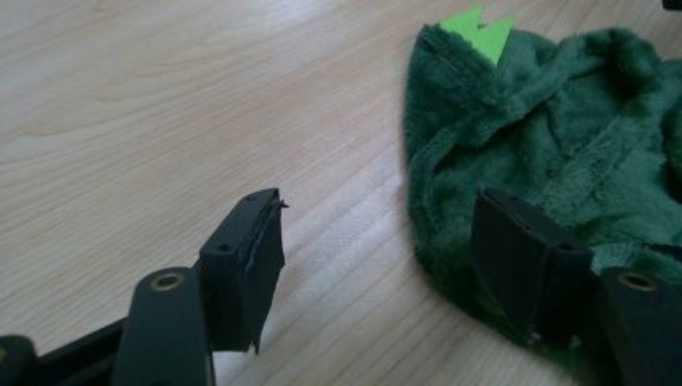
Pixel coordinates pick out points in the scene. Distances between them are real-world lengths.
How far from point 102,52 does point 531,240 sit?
196mm

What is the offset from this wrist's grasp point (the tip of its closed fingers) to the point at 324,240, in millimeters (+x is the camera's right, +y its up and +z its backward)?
(-16, -11, -25)

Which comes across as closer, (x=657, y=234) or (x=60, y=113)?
(x=657, y=234)

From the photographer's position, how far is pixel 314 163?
151 millimetres

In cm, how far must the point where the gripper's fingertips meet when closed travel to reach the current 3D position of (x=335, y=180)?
3.9

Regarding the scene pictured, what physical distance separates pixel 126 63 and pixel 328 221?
0.123 metres

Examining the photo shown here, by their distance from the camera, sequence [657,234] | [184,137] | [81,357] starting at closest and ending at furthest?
[81,357] → [657,234] → [184,137]

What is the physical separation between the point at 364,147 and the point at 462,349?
3.53 inches

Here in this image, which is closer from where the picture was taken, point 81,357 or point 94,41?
point 81,357

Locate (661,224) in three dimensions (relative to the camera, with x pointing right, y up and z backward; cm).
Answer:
(11.6, -1.1, -12.6)

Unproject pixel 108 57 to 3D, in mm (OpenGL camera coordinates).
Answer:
(-111, 65, -165)

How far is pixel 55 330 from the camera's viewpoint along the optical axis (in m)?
0.120

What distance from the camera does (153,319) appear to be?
0.058 metres

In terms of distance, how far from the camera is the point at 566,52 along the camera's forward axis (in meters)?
0.158

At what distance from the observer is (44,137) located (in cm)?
14.7

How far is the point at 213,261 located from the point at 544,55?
0.171 meters

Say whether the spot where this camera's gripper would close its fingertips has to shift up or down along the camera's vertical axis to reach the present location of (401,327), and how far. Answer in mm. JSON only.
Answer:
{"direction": "down", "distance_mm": 42}

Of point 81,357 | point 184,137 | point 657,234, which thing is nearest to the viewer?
point 81,357

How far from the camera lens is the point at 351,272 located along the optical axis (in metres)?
0.135

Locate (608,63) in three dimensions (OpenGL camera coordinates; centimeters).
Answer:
(13.1, 6.3, -16.9)

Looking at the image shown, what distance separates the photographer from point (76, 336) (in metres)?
0.120

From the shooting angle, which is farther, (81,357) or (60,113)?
(60,113)

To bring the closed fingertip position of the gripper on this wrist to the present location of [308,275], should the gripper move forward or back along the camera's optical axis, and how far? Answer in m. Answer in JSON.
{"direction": "forward", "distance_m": 0.019}

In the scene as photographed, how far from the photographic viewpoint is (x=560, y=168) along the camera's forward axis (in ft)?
0.457

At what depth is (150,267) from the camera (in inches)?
5.12
